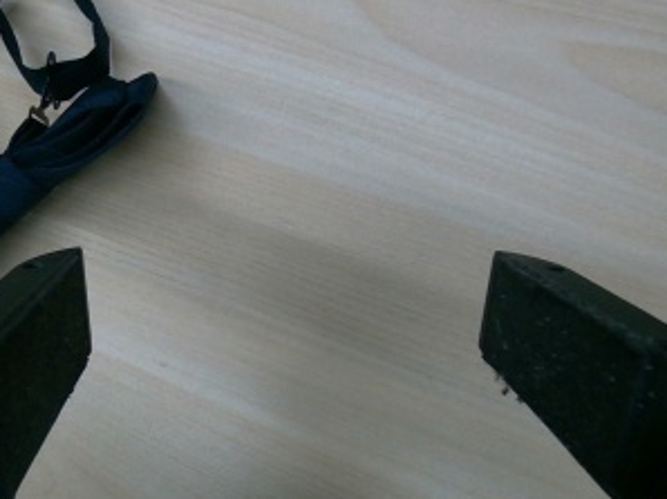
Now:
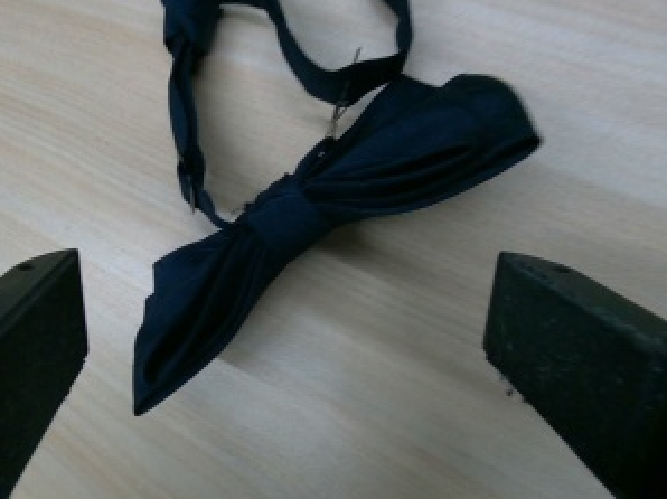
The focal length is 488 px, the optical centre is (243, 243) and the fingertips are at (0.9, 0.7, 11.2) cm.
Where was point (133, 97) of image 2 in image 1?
out of view
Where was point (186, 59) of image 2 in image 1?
out of view
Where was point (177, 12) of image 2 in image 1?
out of view
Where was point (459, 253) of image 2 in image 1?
[153, 209]
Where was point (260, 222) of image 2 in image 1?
out of view
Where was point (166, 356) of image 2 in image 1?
out of view
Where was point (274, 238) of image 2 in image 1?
out of view
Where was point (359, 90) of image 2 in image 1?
[65, 86]
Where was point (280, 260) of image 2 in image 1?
[0, 219]
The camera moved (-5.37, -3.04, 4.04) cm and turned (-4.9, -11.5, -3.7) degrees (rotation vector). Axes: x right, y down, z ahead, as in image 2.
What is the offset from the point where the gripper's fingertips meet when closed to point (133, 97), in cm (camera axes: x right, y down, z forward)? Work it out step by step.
In image 1: out of view, so can't triangulate
Depth: about 17.0 cm
Right of the camera = (x - centre x) * depth / focal length = (133 - 243) * 17.0 / 488 = -3.8 cm
Down from the camera = (y - centre y) * depth / focal length = (97 - 243) * 17.0 / 488 = -5.1 cm
From the fingertips = (right, down, depth) - fingertips = (-3.8, -5.1, 17.0) - (0.9, 0.7, 11.2) = (-4.7, -5.8, 5.8) cm
Between the fingers? no
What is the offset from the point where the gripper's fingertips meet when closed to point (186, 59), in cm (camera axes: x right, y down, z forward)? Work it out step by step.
In image 1: out of view, so can't triangulate
Depth: about 15.6 cm
Right of the camera = (x - centre x) * depth / focal length = (186 - 243) * 15.6 / 488 = -1.8 cm
Down from the camera = (y - centre y) * depth / focal length = (59 - 243) * 15.6 / 488 = -5.9 cm
From the fingertips = (right, down, depth) - fingertips = (-1.8, -5.9, 15.6) - (0.9, 0.7, 11.2) = (-2.7, -6.6, 4.4) cm
Between the fingers? no
